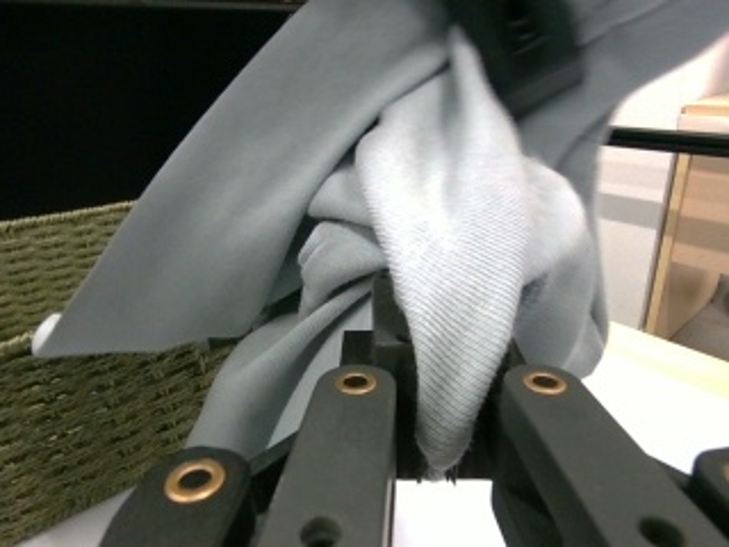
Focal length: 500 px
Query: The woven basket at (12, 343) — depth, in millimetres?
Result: Its depth is about 253 millimetres.
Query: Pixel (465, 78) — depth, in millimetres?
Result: Its depth is about 99 millimetres.
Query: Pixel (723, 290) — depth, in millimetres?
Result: Its depth is about 1681 millimetres.
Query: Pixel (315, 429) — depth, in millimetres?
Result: Its depth is about 62 millimetres.
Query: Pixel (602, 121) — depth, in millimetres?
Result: Its depth is about 129 millimetres.
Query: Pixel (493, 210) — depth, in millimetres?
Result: Its depth is about 86 millimetres.
